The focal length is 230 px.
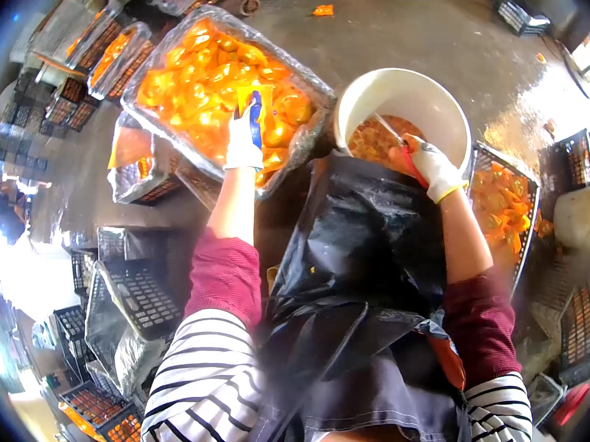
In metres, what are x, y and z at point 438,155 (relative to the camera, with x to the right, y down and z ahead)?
(0.241, -0.110, 0.317)

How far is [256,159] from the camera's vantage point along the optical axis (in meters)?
0.388

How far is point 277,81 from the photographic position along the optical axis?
0.497m

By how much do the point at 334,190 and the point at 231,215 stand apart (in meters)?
0.161

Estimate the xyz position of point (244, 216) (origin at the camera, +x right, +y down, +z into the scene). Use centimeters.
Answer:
(-8.0, -0.6, 35.6)

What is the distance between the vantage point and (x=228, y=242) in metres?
0.298

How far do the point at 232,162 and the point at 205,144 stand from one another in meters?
0.177

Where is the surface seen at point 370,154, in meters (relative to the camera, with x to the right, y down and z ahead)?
(0.233, -0.203, 0.652)

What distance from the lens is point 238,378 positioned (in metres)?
0.149

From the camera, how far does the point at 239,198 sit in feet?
1.170

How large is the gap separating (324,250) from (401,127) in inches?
19.61

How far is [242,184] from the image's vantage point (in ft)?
1.199

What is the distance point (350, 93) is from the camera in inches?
17.58

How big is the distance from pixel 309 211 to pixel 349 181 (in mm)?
80

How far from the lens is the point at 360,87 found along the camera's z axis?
45.1 cm

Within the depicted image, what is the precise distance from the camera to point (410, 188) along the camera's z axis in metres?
0.340

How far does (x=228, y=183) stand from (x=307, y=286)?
0.710 ft
